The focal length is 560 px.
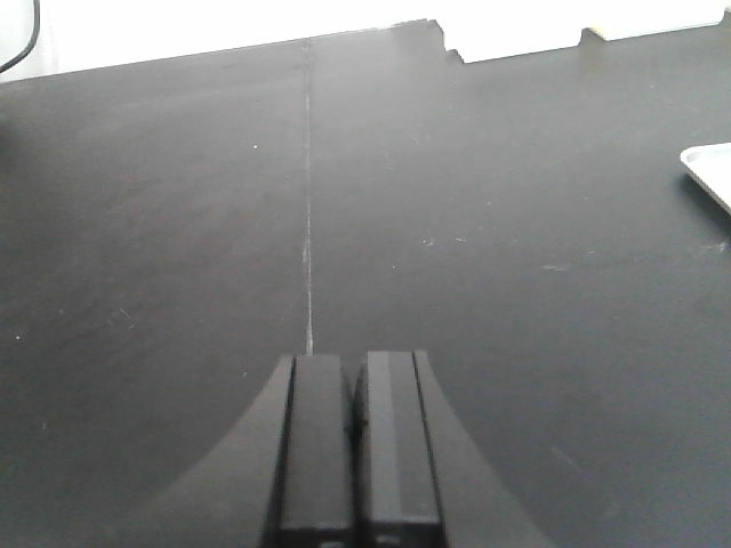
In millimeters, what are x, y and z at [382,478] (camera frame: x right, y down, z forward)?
(4, 32, 79)

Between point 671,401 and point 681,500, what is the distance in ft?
0.16

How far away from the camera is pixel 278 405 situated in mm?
94

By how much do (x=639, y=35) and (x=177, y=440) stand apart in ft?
2.04

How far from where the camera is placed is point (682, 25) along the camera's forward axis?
2.024 feet

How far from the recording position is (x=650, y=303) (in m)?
0.30

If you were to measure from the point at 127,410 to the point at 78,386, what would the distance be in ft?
0.13

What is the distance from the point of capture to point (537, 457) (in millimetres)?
240

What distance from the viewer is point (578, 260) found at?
1.107 ft

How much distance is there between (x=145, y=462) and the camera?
0.857ft

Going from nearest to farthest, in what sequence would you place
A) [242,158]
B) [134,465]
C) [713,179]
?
[134,465], [713,179], [242,158]

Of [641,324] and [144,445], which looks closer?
[144,445]

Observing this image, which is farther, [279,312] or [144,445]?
[279,312]

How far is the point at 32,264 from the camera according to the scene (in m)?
0.41

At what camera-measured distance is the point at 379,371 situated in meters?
0.10

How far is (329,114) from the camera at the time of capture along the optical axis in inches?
22.29

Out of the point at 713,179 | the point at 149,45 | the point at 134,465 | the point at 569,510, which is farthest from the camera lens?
the point at 149,45

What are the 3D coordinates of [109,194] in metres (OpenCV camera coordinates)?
(-0.211, -0.048, 0.484)

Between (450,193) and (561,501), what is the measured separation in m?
0.24

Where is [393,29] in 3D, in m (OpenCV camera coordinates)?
(0.053, -0.305, 0.776)

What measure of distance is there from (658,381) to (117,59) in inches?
31.24

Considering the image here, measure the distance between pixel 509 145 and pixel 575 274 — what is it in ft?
0.55

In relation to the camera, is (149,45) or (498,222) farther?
(149,45)
